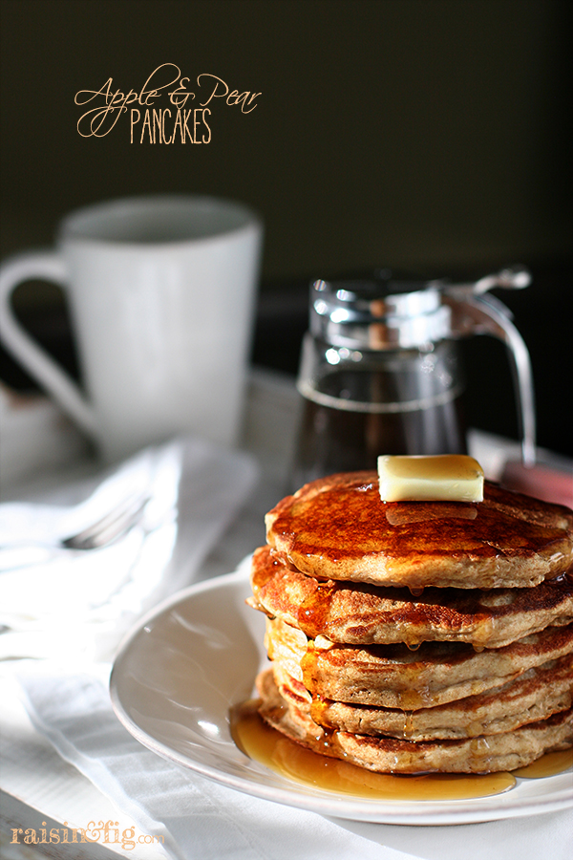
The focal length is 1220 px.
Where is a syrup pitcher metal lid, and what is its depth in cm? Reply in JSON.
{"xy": [426, 321], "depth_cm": 46.5}
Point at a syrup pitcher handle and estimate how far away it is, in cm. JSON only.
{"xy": [504, 330], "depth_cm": 48.2}
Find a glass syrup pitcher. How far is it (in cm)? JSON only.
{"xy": [397, 368], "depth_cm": 46.9}
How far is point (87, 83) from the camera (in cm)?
44.1
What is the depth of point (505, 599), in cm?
33.9
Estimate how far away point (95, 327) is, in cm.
56.9
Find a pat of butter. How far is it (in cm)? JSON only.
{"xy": [431, 479], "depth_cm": 35.3}
